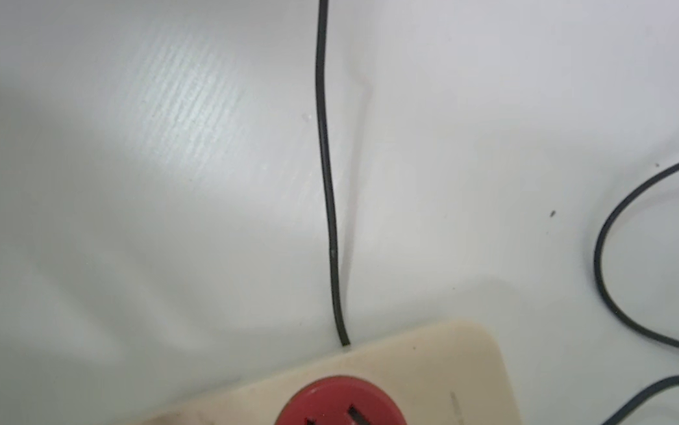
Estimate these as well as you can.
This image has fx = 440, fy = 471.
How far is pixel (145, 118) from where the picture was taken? 5.8in.
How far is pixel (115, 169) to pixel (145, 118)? 0.7in.
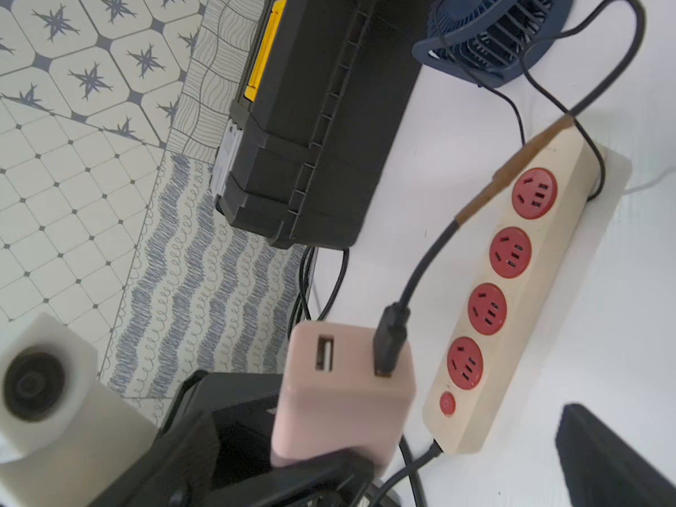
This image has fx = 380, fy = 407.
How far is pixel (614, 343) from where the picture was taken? 9.1in.
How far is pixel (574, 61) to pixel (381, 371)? 11.9in.
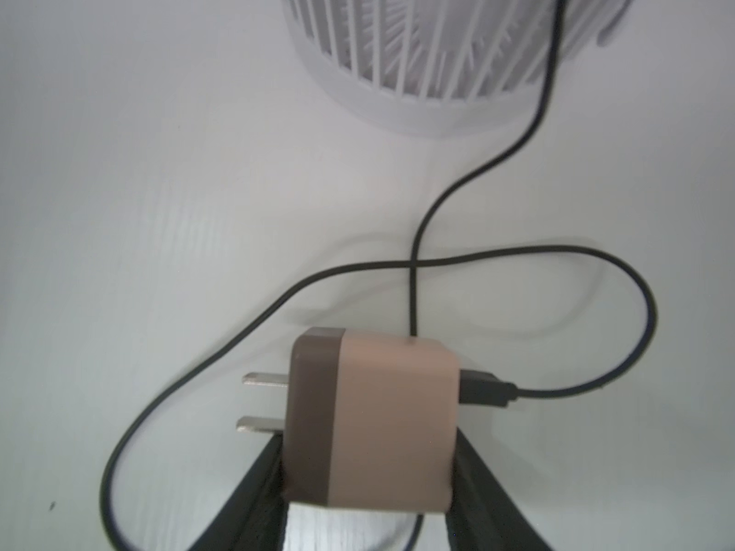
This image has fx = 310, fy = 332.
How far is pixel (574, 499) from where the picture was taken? 4.5in.
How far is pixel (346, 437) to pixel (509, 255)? 3.5in.
